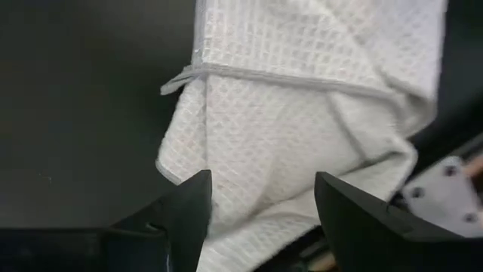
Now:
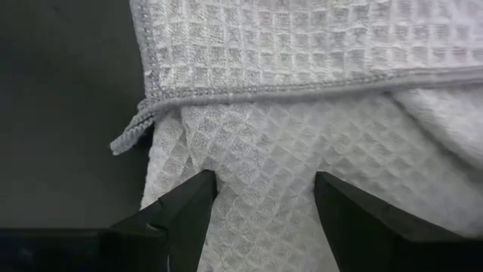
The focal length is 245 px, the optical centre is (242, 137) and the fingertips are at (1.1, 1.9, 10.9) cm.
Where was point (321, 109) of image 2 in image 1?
[287, 92]
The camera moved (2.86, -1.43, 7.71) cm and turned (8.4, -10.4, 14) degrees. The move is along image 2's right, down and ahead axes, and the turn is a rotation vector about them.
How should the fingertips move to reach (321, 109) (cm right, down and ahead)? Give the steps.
Same point in image 1: (287, 92)
Lens distortion: small
Corrected for the turn = (287, 92) rotated by (-8.4, 10.4, -14) degrees = (325, 112)
Parallax in x = 325 − 321 = 4 px, too small to triangulate
Depth ≈ 10.5 cm
Right of the camera = (x − centre x) × depth ÷ focal length = (321 − 242) × 10.5 ÷ 245 = 3.4 cm
Down from the camera = (y − centre y) × depth ÷ focal length = (109 − 137) × 10.5 ÷ 245 = -1.2 cm
From the fingertips = (right, down, depth) − fingertips = (3.4, -1.2, 10.5) − (1.1, 1.9, 10.9) = (2.3, -3.1, -0.4) cm
Between the fingers? no
